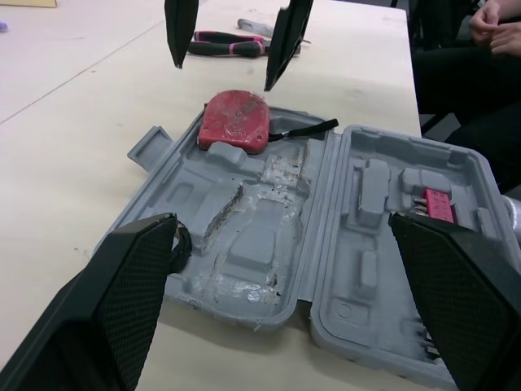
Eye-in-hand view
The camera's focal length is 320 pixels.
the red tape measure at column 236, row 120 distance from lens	11.0 in
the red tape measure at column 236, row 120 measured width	2.3 in
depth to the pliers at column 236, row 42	17.8 in
